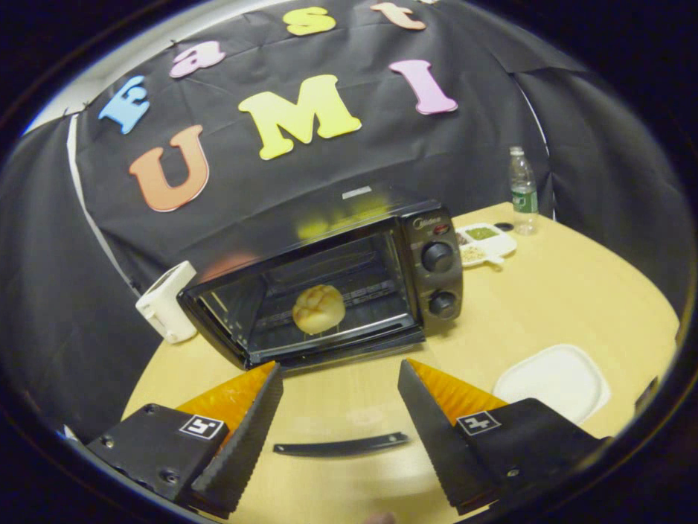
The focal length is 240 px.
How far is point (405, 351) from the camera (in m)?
0.31
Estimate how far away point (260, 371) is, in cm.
13.1
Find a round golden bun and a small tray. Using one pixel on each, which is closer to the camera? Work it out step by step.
Round golden bun: at (319, 309), depth ≈ 35.7 cm
Small tray: at (484, 242), depth ≈ 43.8 cm
Comparison: 35.7 < 43.8
Closer to the camera: round golden bun
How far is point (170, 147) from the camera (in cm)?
55.9
